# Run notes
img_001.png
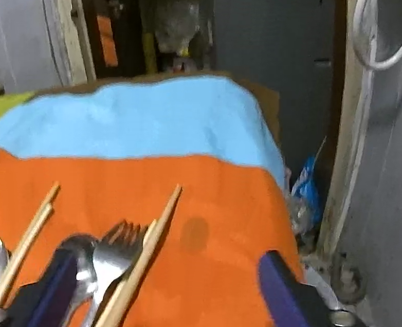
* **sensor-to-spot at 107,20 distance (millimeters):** 1344
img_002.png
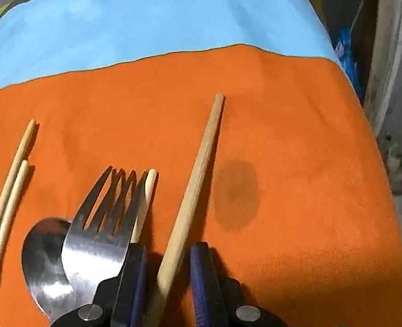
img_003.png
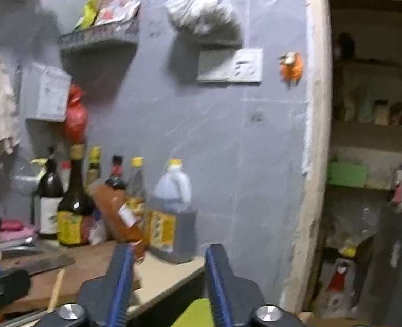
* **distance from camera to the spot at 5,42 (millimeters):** 728
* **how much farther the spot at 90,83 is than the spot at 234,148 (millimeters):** 200
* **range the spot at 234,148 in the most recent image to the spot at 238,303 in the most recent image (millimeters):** 715
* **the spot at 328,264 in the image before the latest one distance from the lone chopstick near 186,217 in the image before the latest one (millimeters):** 57
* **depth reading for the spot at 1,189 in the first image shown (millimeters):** 269
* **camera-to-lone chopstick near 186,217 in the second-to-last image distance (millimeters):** 122
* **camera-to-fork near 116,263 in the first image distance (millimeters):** 184
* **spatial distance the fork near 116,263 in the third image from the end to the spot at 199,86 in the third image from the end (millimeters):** 284
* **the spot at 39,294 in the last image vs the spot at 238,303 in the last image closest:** spot at 238,303 in the last image
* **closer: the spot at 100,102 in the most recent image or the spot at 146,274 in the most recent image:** spot at 146,274 in the most recent image
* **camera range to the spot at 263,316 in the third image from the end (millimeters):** 160
